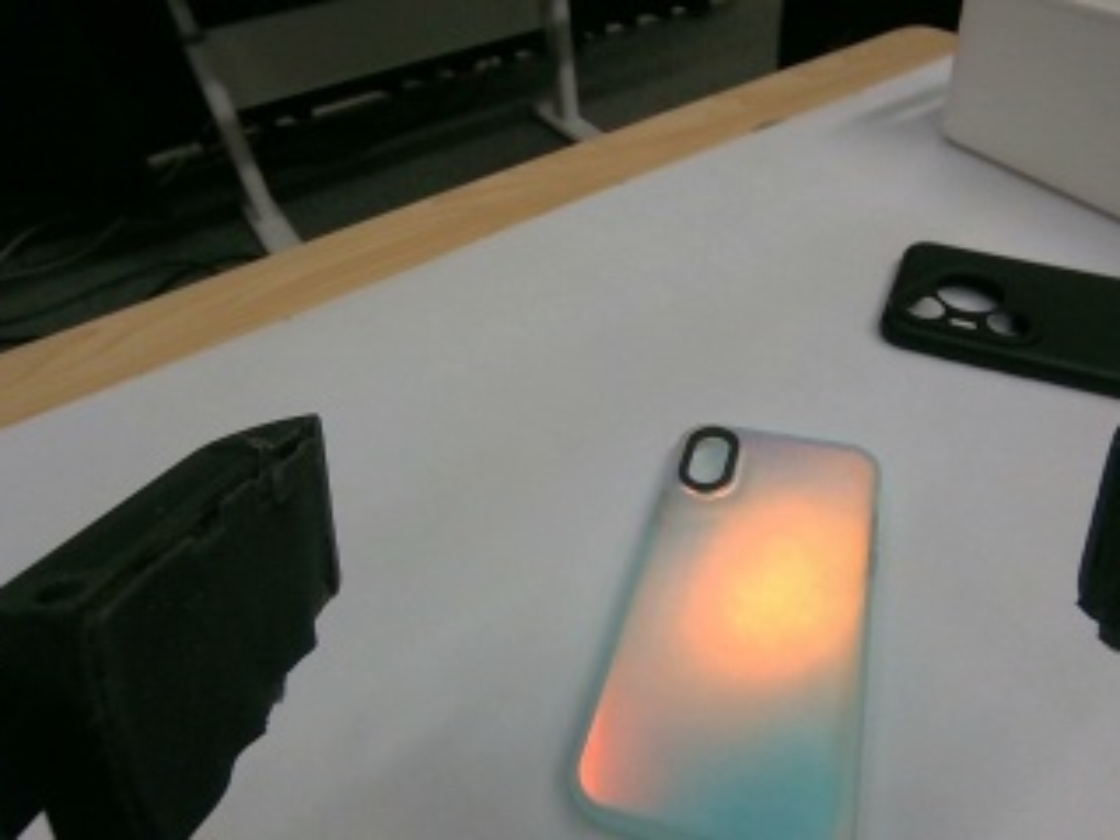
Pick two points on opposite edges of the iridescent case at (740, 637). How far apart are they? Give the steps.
Physical span ≈ 7.5 cm
Edge pixels: (622, 627), (866, 649)
Span in the image = √((866 − 622)² + (649 − 627)²) = 245 px
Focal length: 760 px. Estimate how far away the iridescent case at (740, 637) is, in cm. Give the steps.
Distance from the camera = focal length × physical span ÷ span in the image = 760 × 7.5 ÷ 245 = 23.3 cm
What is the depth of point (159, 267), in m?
1.54
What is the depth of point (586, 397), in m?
0.32
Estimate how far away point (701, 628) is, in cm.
23.8
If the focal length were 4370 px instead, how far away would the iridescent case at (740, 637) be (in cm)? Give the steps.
Distance from the camera = focal length × physical span ÷ span in the image = 4370 × 7.5 ÷ 245 = 133.8 cm
